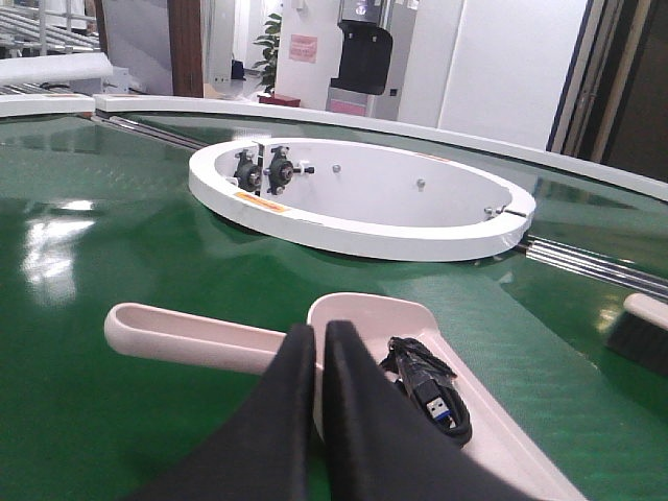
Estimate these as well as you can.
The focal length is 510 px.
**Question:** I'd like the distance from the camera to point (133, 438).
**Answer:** 316 mm

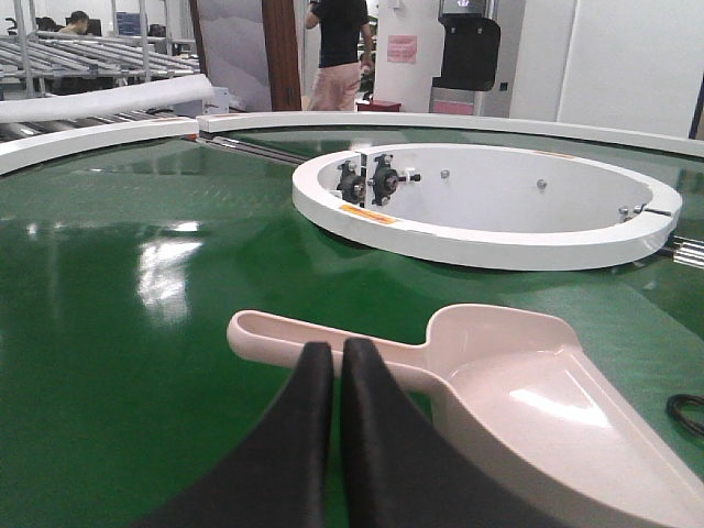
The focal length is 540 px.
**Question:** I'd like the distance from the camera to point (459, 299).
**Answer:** 547 mm

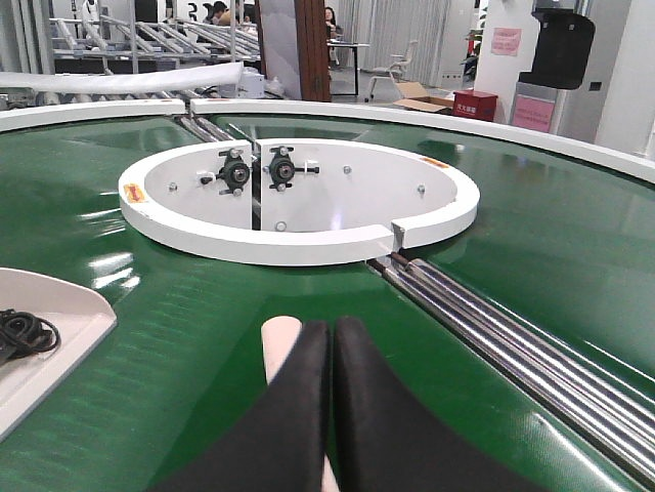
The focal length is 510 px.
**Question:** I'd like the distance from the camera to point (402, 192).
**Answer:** 1129 mm

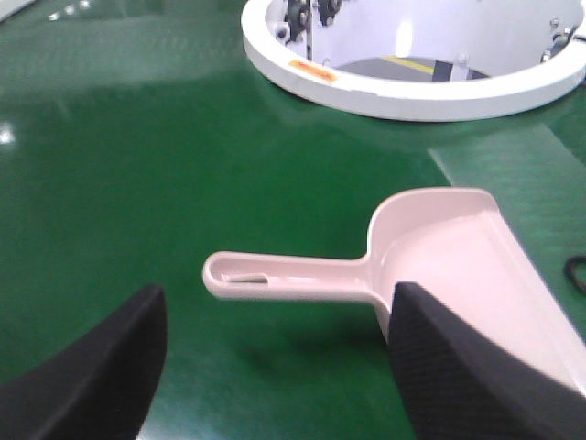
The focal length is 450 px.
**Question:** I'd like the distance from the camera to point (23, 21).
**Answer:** 888 mm

